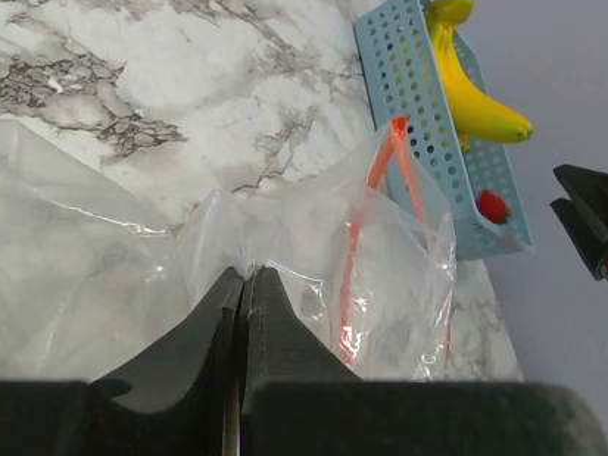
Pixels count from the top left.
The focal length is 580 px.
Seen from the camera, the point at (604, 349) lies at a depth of 77.8 centimetres.
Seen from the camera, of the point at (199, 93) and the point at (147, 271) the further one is the point at (199, 93).
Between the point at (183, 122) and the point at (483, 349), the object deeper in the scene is the point at (483, 349).
